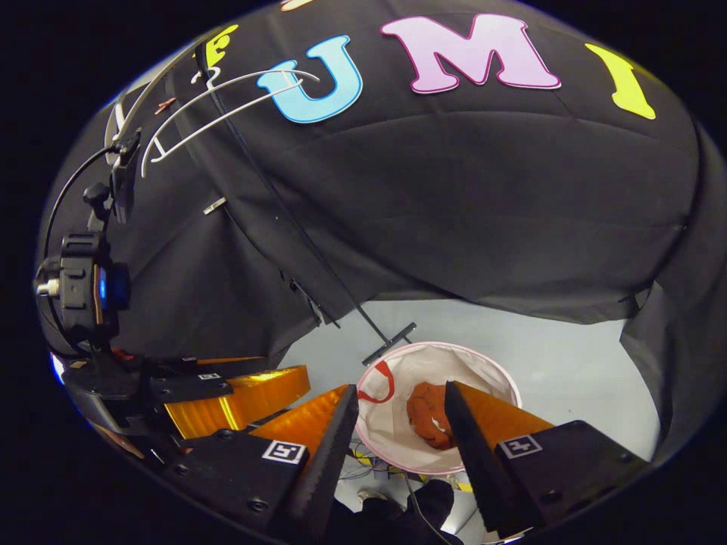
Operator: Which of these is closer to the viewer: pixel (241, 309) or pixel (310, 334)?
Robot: Pixel (241, 309).
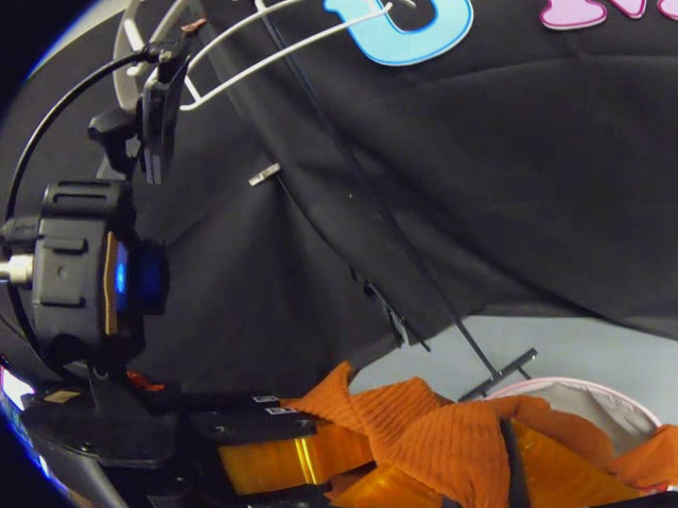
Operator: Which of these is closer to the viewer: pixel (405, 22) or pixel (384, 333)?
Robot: Pixel (405, 22).
